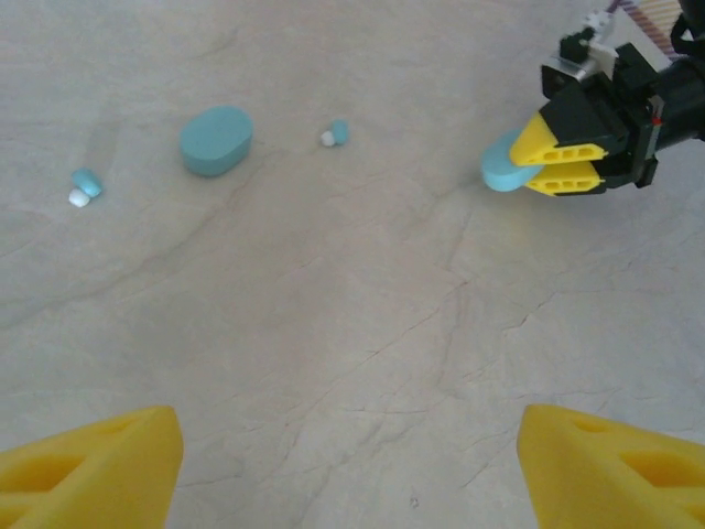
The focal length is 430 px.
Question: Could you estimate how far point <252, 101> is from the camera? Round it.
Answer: Around 37 cm.

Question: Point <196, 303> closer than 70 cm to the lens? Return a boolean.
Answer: True

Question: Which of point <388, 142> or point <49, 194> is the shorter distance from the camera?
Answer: Point <49, 194>.

